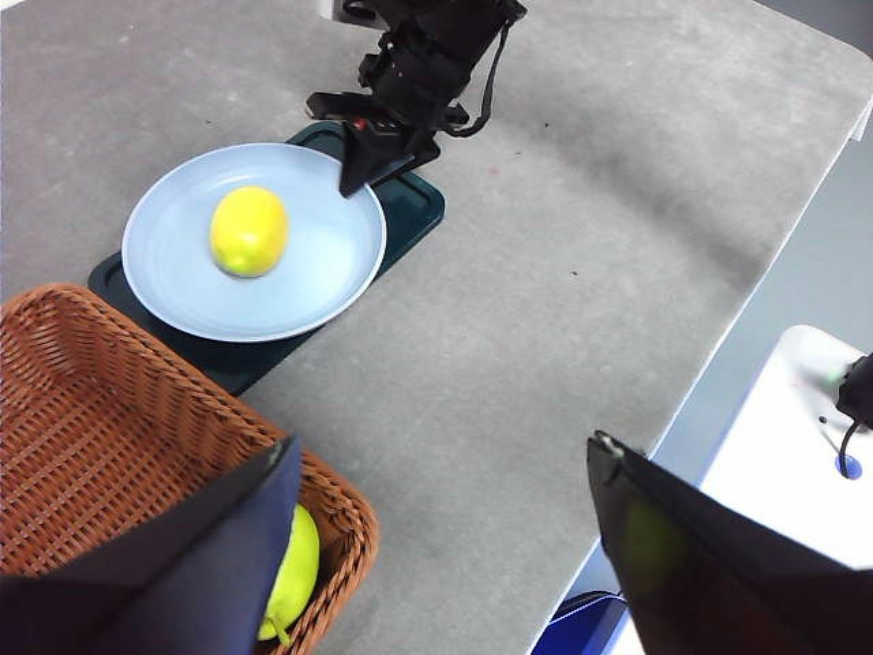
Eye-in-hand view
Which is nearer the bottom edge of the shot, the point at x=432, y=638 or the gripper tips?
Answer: The point at x=432, y=638
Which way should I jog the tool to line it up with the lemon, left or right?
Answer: Left
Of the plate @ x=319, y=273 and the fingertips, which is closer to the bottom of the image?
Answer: The fingertips
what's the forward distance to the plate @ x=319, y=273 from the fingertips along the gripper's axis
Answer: 38.8 cm
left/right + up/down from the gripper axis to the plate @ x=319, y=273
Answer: 10.6 cm left, 6.5 cm down
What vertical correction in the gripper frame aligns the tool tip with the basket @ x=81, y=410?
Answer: 13.3 cm down
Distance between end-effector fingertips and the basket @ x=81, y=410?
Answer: 40.1 cm
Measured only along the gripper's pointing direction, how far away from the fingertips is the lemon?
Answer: 36.3 cm
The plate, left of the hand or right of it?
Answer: Left
